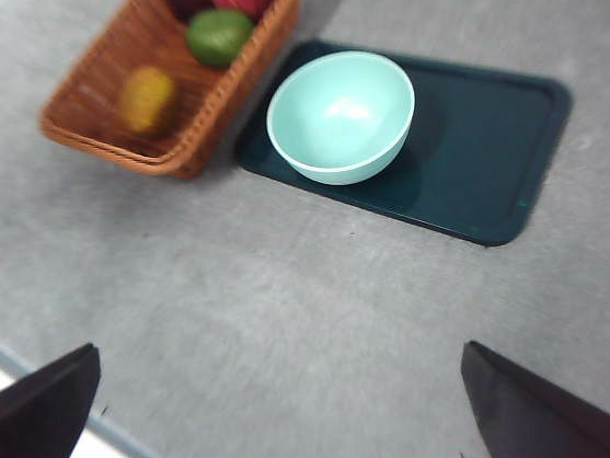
TCP correction for the mint-green bowl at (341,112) - Right by 6 cm; up by 2 cm.
the mint-green bowl depth along approach from the gripper tips - 36 cm.
remaining fingertip advance to the black tray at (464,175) - 29 cm.
